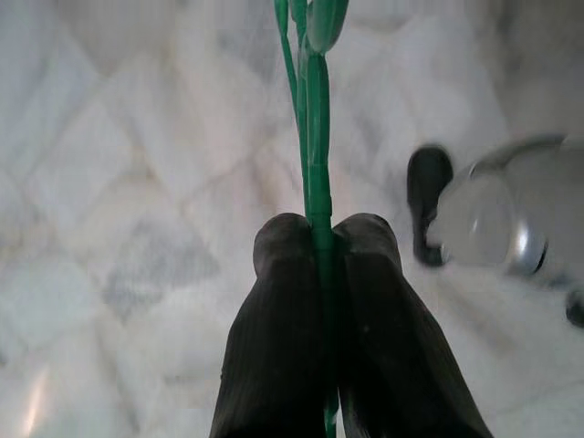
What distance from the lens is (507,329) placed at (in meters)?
0.563

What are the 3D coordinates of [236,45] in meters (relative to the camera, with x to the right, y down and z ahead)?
(-0.088, -0.276, 0.575)

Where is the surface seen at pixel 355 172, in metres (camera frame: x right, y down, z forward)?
(0.099, -0.073, 0.573)

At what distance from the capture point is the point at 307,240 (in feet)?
0.264

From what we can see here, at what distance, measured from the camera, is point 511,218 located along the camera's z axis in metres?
0.234

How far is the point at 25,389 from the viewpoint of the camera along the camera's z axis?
0.807m

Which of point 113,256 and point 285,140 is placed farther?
point 113,256

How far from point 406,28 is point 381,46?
0.042 m

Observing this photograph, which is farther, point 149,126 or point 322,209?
point 149,126

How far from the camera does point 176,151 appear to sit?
0.621 metres

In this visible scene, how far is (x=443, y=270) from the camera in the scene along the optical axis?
0.566 metres

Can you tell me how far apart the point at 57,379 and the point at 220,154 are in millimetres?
618

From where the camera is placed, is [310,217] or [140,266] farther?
[140,266]

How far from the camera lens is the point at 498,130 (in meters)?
0.527

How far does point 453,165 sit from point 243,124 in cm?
33.4

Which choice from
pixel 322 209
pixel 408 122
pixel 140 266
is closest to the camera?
pixel 322 209

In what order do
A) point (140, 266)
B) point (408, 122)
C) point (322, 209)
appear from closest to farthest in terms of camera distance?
point (322, 209) < point (408, 122) < point (140, 266)

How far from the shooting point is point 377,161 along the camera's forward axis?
56.5cm

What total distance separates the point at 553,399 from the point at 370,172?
0.451 metres

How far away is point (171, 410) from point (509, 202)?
2.322ft

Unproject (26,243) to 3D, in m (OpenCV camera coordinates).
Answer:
(-0.539, 0.048, 0.734)

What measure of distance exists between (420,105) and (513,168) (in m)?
0.339

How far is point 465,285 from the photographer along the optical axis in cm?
56.2
